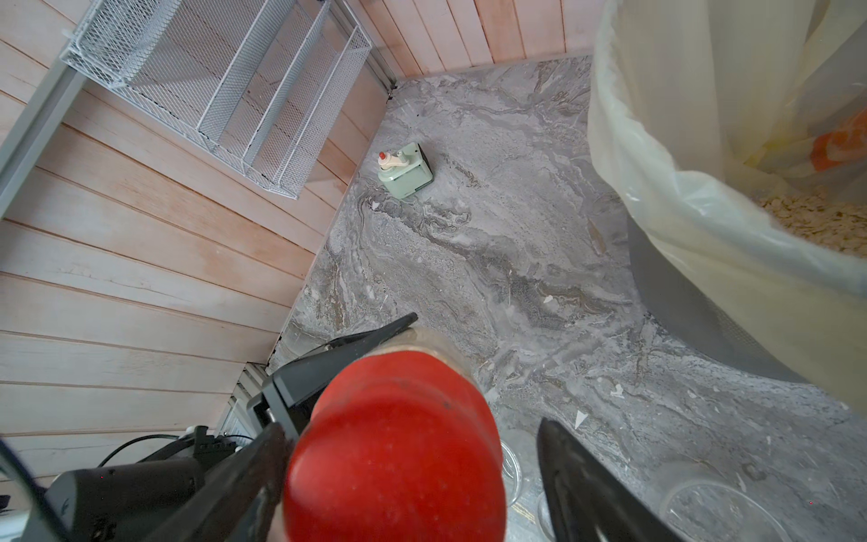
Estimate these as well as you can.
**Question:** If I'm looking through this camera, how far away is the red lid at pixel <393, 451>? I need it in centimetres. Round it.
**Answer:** 7cm

